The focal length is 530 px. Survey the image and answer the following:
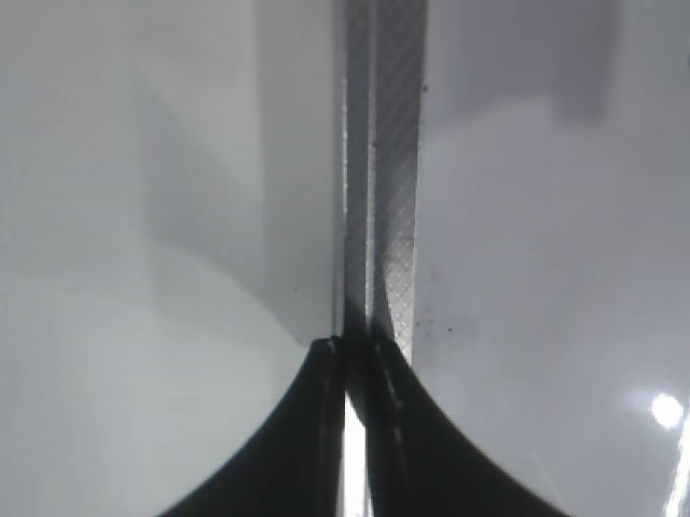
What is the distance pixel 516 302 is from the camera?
131mm

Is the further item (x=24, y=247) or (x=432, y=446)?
(x=24, y=247)

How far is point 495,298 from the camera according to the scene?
0.13 metres

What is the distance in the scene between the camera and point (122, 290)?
0.396 ft

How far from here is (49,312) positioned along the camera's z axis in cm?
12.2

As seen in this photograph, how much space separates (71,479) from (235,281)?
70 millimetres

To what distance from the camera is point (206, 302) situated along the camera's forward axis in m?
0.12

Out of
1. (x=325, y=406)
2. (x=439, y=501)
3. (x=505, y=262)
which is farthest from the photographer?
(x=505, y=262)

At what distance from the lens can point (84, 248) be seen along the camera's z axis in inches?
4.61

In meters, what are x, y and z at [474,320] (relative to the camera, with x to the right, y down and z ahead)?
(0.031, 0.019, 0.131)

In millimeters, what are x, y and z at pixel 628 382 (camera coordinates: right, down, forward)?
(74, 37, 141)

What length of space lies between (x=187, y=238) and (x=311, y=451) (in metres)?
0.06

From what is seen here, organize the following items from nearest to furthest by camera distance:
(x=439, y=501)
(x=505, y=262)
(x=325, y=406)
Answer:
(x=439, y=501) → (x=325, y=406) → (x=505, y=262)

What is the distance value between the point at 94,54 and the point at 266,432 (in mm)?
80

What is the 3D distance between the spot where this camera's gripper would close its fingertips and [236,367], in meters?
0.03

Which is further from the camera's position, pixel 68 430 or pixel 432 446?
pixel 68 430

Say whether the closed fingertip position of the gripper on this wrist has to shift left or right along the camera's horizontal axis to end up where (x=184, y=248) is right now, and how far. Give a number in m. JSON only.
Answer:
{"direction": "left", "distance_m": 0.039}

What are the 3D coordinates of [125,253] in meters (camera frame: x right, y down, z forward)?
(-0.049, 0.002, 0.118)

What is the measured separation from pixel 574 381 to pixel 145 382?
0.357 ft

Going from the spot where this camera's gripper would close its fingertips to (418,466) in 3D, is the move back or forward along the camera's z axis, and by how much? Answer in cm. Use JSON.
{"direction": "back", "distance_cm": 4.8}

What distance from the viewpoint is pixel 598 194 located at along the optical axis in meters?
0.12

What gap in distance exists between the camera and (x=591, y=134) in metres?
0.11

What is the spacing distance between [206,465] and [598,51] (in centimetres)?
13.3

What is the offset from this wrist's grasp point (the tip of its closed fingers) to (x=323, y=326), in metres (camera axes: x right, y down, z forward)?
(-0.008, -0.013, 0.006)

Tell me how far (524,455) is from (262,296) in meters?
0.08

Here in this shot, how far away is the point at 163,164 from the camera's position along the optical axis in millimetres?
112
